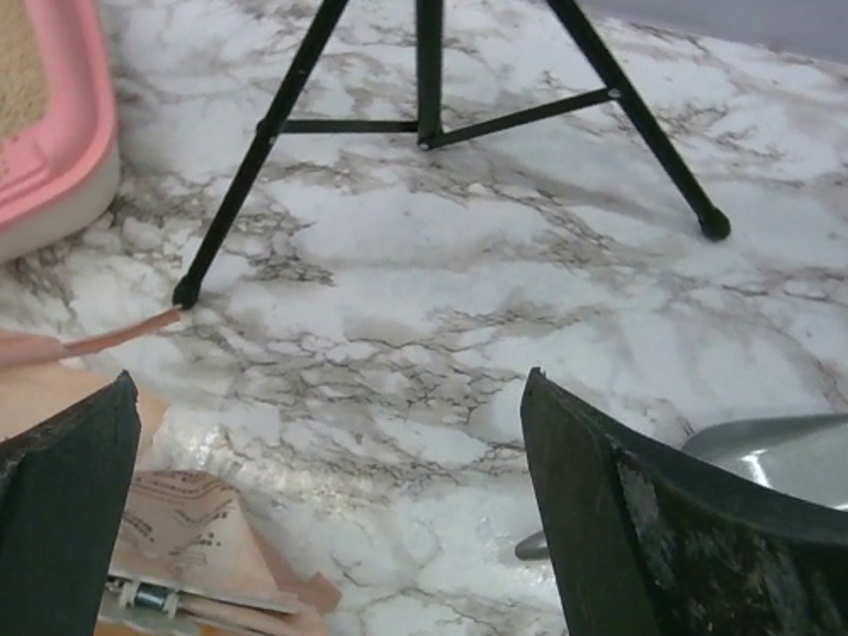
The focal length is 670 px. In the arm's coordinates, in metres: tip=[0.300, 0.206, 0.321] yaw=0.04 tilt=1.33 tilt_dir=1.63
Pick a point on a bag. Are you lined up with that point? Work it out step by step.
Bag: pixel (186, 521)
Spot straight below the gripper: (392, 556)
Error right in the picture ≈ -0.106 m
Error up in the picture ≈ 0.010 m
Picture right, in the arm's axes = (cos(yaw), sin(yaw)) = (cos(0.04), sin(0.04)) = (0.999, 0.040)
Picture up, in the arm's axes = (-sin(yaw), cos(yaw)) = (-0.040, 0.999)
Move = error right * picture right + error up * picture up = -0.106 * (0.999, 0.040) + 0.010 * (-0.040, 0.999) = (-0.106, 0.006) m
Target = tip + move = (0.300, 0.206) + (-0.106, 0.006) = (0.194, 0.212) m
Length of the move = sqrt((-0.106)^2 + 0.006^2) = 0.106 m
Lined up (within 0.02 m)? 0.106 >= 0.02, so no
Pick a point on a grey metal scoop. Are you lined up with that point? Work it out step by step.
Grey metal scoop: pixel (794, 463)
Spot straight below the gripper: (392, 556)
Error right in the picture ≈ 0.257 m
Error up in the picture ≈ 0.049 m
Picture right, in the arm's axes = (cos(yaw), sin(yaw)) = (cos(0.04), sin(0.04)) = (0.999, 0.040)
Picture up, in the arm's axes = (-sin(yaw), cos(yaw)) = (-0.040, 0.999)
Move = error right * picture right + error up * picture up = 0.257 * (0.999, 0.040) + 0.049 * (-0.040, 0.999) = (0.255, 0.059) m
Target = tip + move = (0.300, 0.206) + (0.255, 0.059) = (0.555, 0.265) m
Length of the move = sqrt(0.255^2 + 0.059^2) = 0.262 m
Lined up (within 0.02 m)? 0.262 >= 0.02, so no
